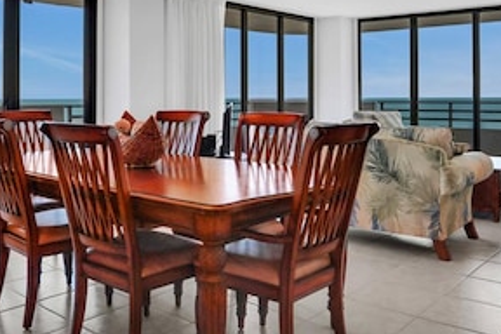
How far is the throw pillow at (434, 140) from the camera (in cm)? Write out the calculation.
Edge pixels: (412, 128), (455, 151)
True size ≈ 34.4 cm
Apparent size = √((455 - 412)² + (151 - 128)²) = 49 px
Focal length ≈ 550 px
Depth = focal length × true size / apparent size = 550 × 34.4 / 49 = 386.1 cm
